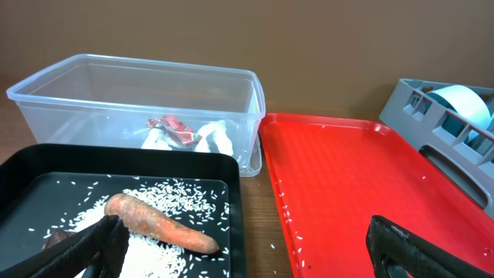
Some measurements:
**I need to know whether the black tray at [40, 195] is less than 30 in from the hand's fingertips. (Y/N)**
Y

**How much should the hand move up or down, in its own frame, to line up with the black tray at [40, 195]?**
4.6 in down

